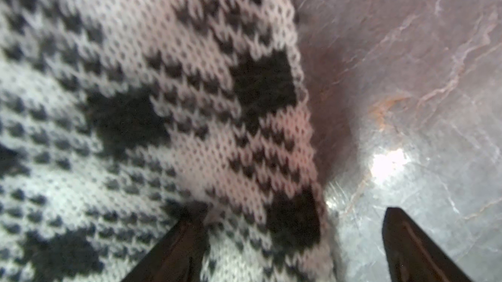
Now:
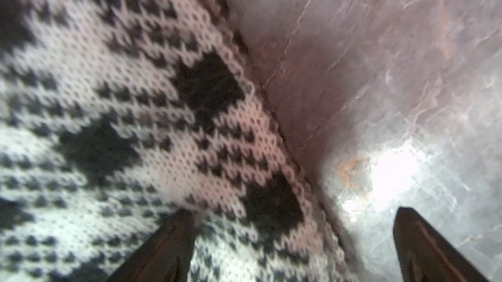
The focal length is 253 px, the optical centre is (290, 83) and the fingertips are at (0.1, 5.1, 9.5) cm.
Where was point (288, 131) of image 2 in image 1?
[321, 63]
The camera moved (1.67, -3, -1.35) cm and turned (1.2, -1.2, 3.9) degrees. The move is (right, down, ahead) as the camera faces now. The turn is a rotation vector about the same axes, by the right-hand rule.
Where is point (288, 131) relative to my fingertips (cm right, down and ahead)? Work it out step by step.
In image 1: (321, 63)
Lens distortion: small
Corrected for the turn = (321, 63) rotated by (-1.2, 1.2, -3.9) degrees = (325, 66)
Disparity in y = 66 − 131 = -65 px
Pixels from centre = 66 − 83 = -17 px
Depth = (focal length × move down − pixels from centre × move ahead) / disparity = (253 × (-3) − (-17) × (-1.35)) / (-65) = (-759 − 22.95) / (-65) = -781.95 / (-65) = 12.0 cm
Right of the camera ≈ -0.1 cm
Down from the camera ≈ 2.1 cm
From the fingertips = (right, down, depth) − fingertips = (-0.1, 2.1, 12.0) − (0.1, 5.1, 9.5) = (-0.2, -3.0, 2.5) cm
Between the fingers? no
